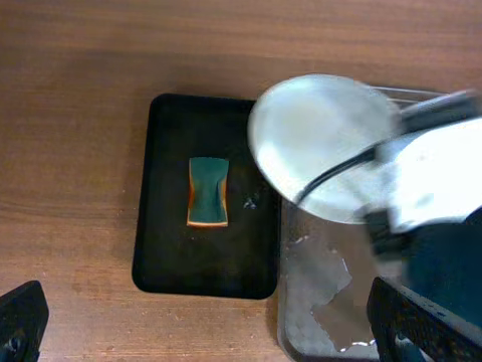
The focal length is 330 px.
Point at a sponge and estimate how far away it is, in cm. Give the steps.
Pixel: (207, 167)
Endpoints: (207, 226), (208, 157)
Apparent size = sqrt((208 - 207)**2 + (226 - 157)**2) = 69 px
Physical size ~ 9.7 cm
Depth = focal length * physical size / apparent size = 330 * 9.7 / 69 = 46.4 cm
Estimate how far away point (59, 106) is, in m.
0.495
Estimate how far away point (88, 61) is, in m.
0.513
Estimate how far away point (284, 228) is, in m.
0.469
